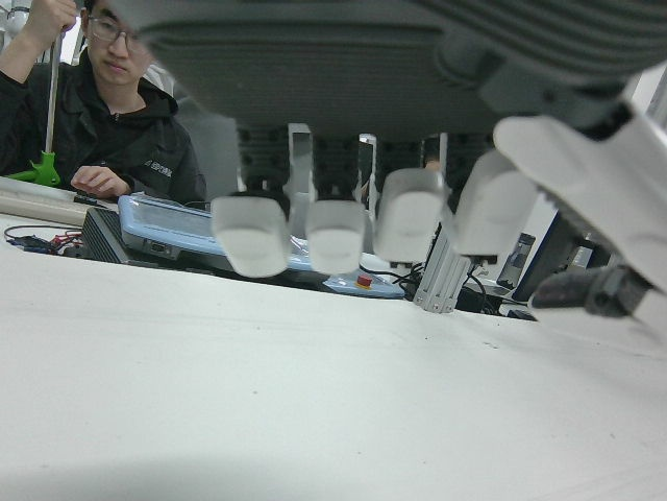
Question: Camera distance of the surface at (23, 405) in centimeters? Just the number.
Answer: 25.1

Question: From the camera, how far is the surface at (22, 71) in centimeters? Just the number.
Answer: 95.7

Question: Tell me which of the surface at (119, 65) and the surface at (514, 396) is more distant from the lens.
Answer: surface at (119, 65)

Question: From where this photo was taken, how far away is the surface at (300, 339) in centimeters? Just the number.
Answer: 46.4

